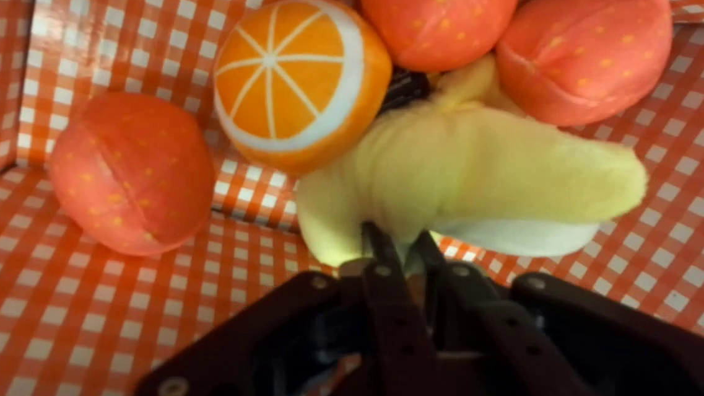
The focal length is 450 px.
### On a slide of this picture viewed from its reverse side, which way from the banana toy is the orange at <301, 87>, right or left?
right

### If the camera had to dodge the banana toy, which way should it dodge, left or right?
left

